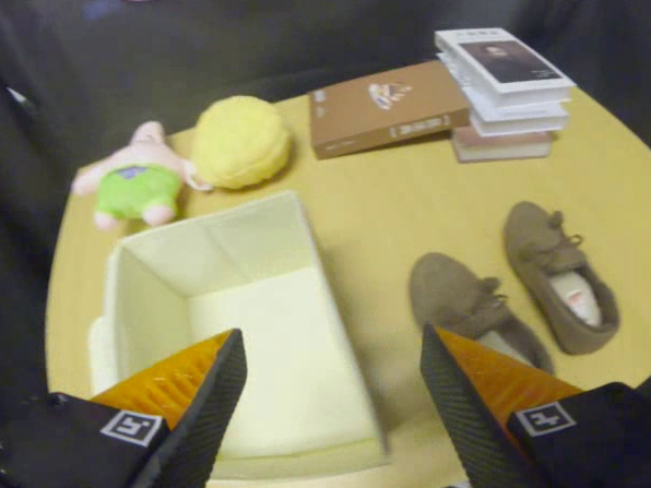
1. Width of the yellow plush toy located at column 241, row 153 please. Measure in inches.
5.7 inches
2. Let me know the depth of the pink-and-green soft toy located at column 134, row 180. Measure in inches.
18.6 inches
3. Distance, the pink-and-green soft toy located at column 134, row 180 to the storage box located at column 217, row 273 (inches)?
8.8 inches
